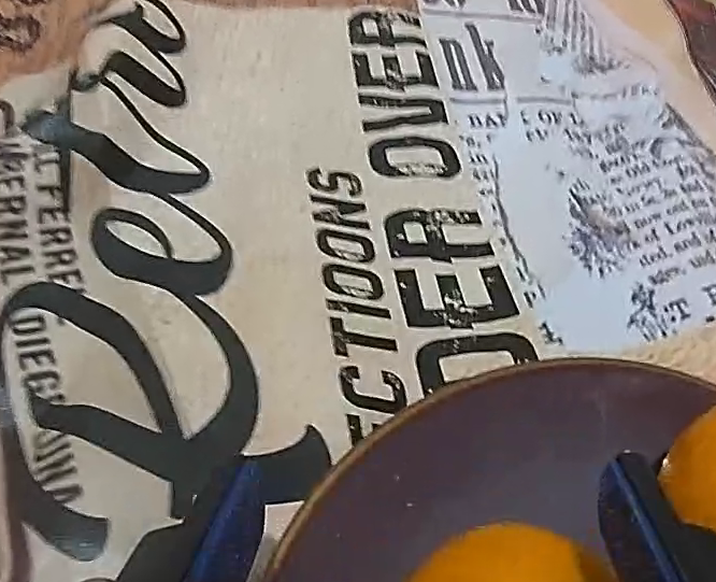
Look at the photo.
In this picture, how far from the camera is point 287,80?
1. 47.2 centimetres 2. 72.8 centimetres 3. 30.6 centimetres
3. 30.6 centimetres

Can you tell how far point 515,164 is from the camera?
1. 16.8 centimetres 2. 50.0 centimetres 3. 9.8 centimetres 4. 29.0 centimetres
4. 29.0 centimetres

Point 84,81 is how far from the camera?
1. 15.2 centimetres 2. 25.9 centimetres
2. 25.9 centimetres

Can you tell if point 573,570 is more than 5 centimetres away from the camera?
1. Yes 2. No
1. Yes

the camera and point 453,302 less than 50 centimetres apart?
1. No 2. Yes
2. Yes

